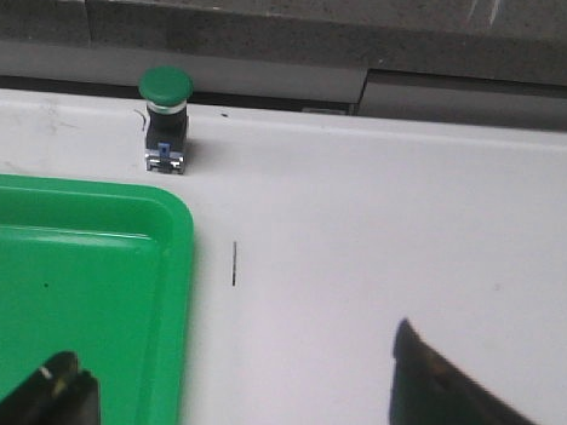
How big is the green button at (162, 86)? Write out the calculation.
True span ≈ 3.6 cm
Edge pixels: (139, 86), (192, 86)
Span in pixels = 192 − 139 = 53 px
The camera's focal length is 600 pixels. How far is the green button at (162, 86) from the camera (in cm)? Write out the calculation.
Distance from the camera = focal length × true span ÷ span in pixels = 600 × 3.6 ÷ 53 = 40.8 cm
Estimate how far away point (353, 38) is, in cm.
46.0
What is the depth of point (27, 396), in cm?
9.2
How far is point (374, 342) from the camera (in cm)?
39.0
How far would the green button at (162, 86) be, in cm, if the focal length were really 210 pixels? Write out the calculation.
Distance from the camera = focal length × true span ÷ span in pixels = 210 × 3.6 ÷ 53 = 14.3 cm
